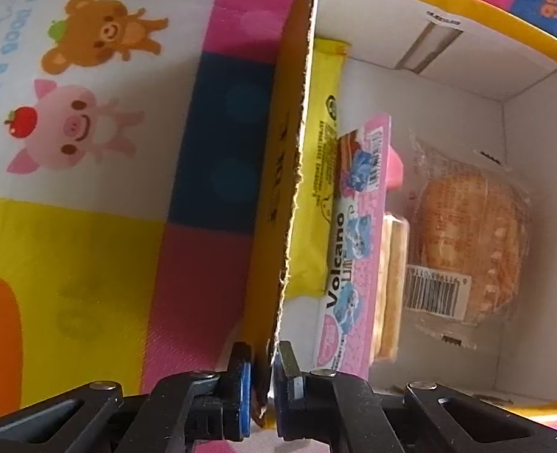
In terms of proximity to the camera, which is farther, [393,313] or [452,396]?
[393,313]

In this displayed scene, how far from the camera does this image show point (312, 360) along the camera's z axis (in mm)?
209

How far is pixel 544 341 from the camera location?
19.9 cm

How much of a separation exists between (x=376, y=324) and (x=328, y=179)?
70mm

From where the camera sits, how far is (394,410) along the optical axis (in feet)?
0.286

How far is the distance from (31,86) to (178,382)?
19.5cm

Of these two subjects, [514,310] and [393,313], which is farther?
[514,310]

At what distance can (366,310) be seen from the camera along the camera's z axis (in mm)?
183

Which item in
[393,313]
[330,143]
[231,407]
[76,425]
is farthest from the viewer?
[330,143]

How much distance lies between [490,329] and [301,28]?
0.178 m

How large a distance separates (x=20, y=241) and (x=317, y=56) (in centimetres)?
17.5

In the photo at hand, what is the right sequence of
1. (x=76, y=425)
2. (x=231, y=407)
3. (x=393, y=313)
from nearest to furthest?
(x=76, y=425) < (x=231, y=407) < (x=393, y=313)

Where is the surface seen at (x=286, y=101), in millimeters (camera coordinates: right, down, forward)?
(3, -50, 177)

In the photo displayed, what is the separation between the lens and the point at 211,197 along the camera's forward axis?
0.218 meters

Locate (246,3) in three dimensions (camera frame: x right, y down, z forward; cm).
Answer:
(-1.7, -12.9, 24.0)

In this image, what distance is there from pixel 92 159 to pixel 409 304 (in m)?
0.168

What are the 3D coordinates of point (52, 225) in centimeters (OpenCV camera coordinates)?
(-10.8, -0.1, 19.9)

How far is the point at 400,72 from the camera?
246mm

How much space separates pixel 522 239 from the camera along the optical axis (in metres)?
0.210

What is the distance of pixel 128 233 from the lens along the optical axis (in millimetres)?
206

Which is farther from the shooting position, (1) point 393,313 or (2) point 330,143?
(2) point 330,143

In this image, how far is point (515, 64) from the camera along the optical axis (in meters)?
0.217

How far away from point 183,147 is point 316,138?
2.56 inches
